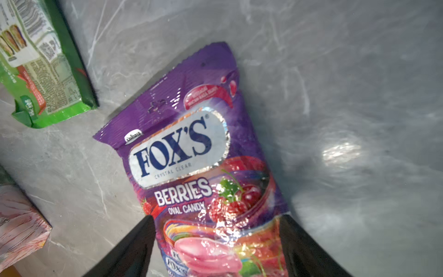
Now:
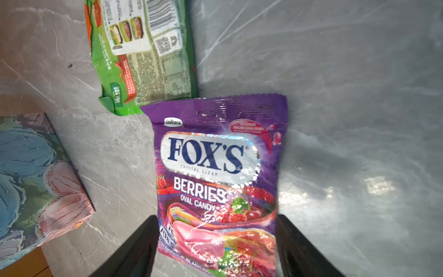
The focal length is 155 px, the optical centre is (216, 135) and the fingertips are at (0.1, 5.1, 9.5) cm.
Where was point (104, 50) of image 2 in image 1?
[2, 63]
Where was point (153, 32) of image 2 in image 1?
[33, 38]
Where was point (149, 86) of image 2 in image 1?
[53, 94]
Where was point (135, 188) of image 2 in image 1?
[76, 197]
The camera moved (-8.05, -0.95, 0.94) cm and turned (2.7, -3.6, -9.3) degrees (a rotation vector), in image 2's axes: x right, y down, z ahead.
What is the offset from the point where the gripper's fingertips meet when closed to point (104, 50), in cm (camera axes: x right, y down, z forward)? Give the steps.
Same point in image 1: (2, 63)
Lens distortion: small
With the camera's turn undone = (2, 63) rotated by (-2.7, 3.6, 9.3) degrees = (45, 47)
Shift in x = 45 - 104 = -59 px
Pixels from centre = 45 - 216 = -171 px
Depth = (focal length * move right - pixels from centre * move ahead) / shift = (155 * (-8.05) - (-171) * 0.94) / (-59) = (-1247.75 - (-160.74)) / (-59) = -1087.01 / (-59) = 18.4 cm
Right of the camera ≈ -13.3 cm
Down from the camera ≈ -9.3 cm
From the fingertips = (right, down, depth) - fingertips = (-13.3, -9.3, 18.4) - (0.1, 5.1, 9.5) = (-13.4, -14.4, 8.9) cm
Between the fingers? no
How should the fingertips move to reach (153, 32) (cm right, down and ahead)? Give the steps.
Same point in image 1: (33, 38)
Lens distortion: small
With the camera's turn undone = (33, 38) rotated by (-2.7, 3.6, 9.3) degrees = (75, 29)
Shift in x = 75 - 153 = -78 px
Pixels from centre = 75 - 216 = -141 px
Depth = (focal length * move right - pixels from centre * move ahead) / shift = (155 * (-8.05) - (-141) * 0.94) / (-78) = (-1247.75 - (-132.54)) / (-78) = -1115.21 / (-78) = 14.3 cm
Right of the camera ≈ -5.8 cm
Down from the camera ≈ -8.8 cm
From the fingertips = (right, down, depth) - fingertips = (-5.8, -8.8, 14.3) - (0.1, 5.1, 9.5) = (-5.9, -13.9, 4.8) cm
Between the fingers? no
